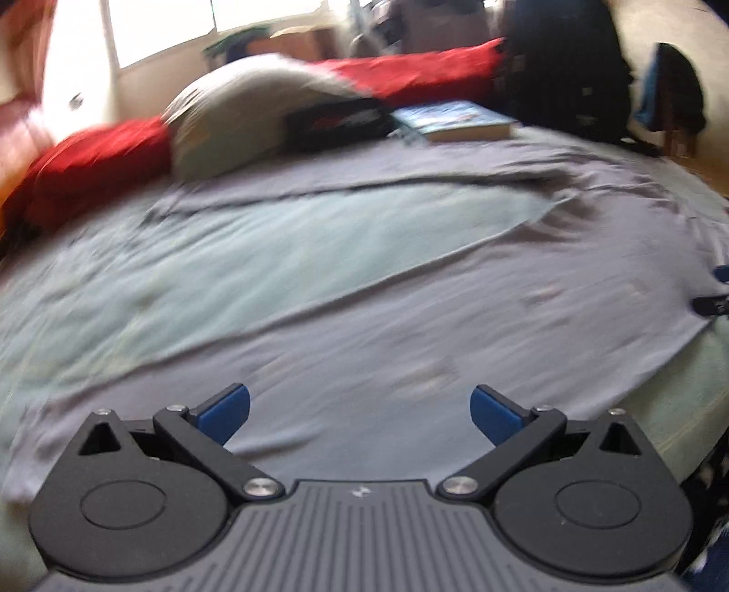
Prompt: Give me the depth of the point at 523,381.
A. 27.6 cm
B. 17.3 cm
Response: B

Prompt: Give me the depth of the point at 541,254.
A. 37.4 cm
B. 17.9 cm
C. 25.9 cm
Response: C

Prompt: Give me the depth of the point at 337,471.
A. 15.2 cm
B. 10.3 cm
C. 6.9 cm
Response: A

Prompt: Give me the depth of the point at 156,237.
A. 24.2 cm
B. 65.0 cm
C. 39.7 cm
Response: C

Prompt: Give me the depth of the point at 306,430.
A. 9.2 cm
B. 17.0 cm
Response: B

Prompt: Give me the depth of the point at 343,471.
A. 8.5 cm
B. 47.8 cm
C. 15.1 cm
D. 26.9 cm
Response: C

